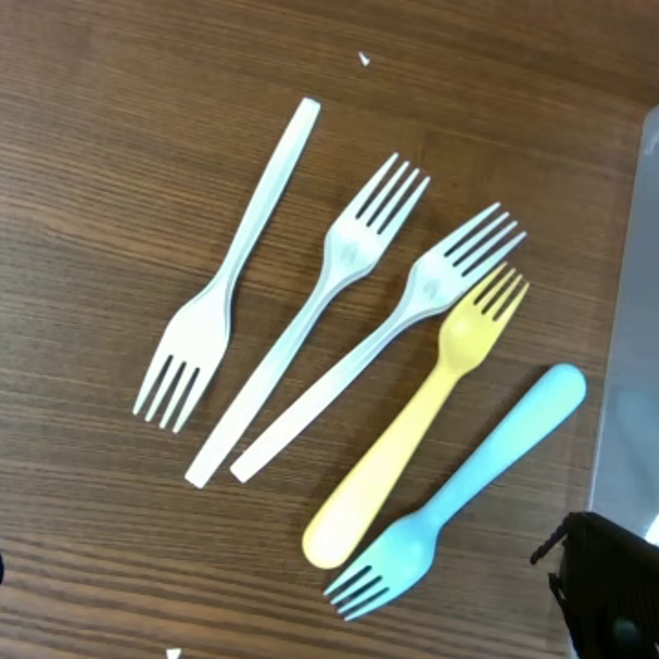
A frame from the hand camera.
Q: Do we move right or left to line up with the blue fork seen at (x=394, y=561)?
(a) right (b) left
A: (a) right
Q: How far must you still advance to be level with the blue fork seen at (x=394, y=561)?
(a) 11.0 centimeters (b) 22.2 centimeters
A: (a) 11.0 centimeters
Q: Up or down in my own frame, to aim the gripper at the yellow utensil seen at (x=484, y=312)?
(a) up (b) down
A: (b) down
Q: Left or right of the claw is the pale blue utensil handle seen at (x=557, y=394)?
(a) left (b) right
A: (b) right
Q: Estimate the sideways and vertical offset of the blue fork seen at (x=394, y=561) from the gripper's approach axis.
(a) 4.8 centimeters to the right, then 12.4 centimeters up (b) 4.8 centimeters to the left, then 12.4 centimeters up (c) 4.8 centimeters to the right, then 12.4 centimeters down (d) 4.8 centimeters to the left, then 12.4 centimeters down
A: (c) 4.8 centimeters to the right, then 12.4 centimeters down
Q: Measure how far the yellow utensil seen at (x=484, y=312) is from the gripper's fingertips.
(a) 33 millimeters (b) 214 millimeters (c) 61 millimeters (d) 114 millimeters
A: (b) 214 millimeters
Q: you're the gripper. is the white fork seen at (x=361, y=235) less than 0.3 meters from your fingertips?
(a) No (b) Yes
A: (b) Yes
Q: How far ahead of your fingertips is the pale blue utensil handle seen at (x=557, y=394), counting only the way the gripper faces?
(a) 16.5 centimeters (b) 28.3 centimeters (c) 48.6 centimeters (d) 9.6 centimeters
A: (a) 16.5 centimeters
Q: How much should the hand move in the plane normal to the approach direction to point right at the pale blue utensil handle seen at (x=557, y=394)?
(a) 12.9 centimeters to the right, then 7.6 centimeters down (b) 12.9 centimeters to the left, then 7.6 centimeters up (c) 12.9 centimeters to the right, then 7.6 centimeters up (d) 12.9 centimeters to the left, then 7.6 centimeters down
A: (a) 12.9 centimeters to the right, then 7.6 centimeters down
